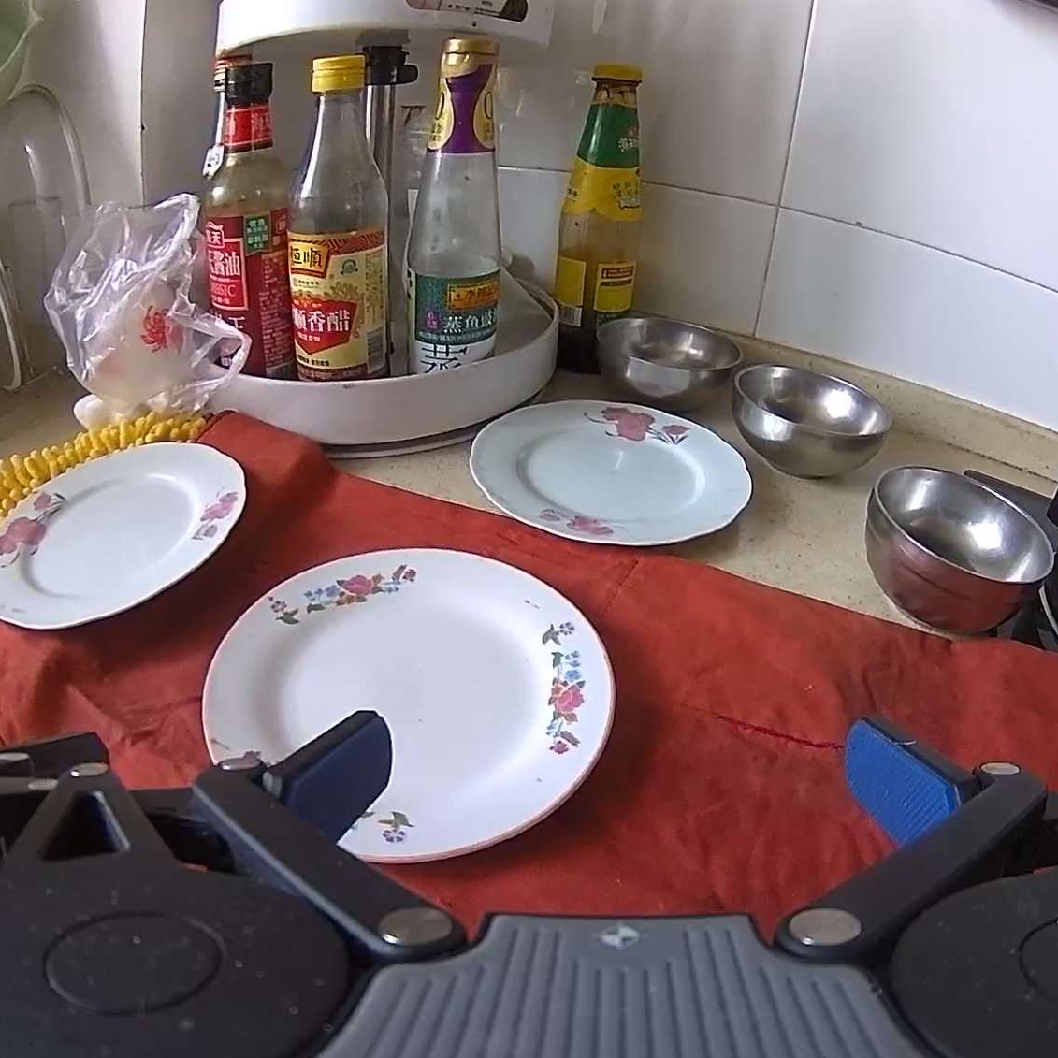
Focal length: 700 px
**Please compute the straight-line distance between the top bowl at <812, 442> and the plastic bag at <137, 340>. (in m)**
0.452 m

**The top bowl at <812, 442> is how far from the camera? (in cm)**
45.0 cm

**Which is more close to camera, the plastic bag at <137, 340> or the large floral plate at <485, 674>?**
the large floral plate

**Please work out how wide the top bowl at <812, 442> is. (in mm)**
108 mm

